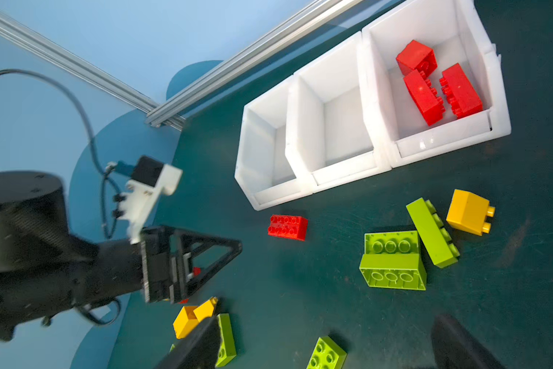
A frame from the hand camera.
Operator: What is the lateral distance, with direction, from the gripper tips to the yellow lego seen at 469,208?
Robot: right by 15 centimetres
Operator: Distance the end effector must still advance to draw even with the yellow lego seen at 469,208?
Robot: ~15 centimetres
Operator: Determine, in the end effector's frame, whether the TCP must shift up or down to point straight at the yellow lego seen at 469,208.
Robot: down
